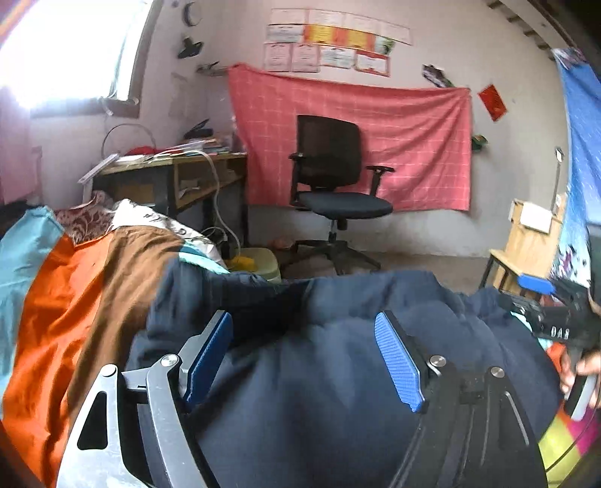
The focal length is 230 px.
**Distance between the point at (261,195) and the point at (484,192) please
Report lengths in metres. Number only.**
1.965

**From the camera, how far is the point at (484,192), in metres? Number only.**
1.566

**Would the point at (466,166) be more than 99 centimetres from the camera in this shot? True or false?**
True

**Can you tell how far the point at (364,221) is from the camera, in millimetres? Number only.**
1736

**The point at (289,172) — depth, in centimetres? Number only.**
151.1

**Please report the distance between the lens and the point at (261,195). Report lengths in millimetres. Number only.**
1556

